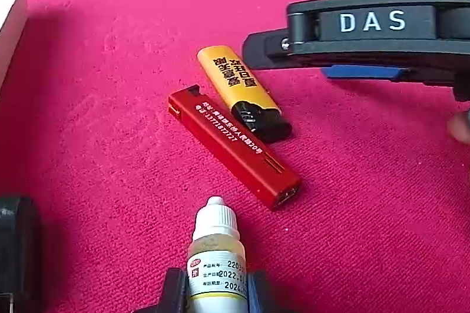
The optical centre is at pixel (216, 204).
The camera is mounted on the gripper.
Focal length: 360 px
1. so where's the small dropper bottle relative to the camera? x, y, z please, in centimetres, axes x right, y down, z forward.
(0.1, 3.2, 9.8)
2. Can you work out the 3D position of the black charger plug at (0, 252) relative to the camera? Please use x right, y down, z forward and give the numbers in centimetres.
(-7.2, 1.9, 10.6)
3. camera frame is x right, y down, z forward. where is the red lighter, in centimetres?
(1.4, -1.7, 15.4)
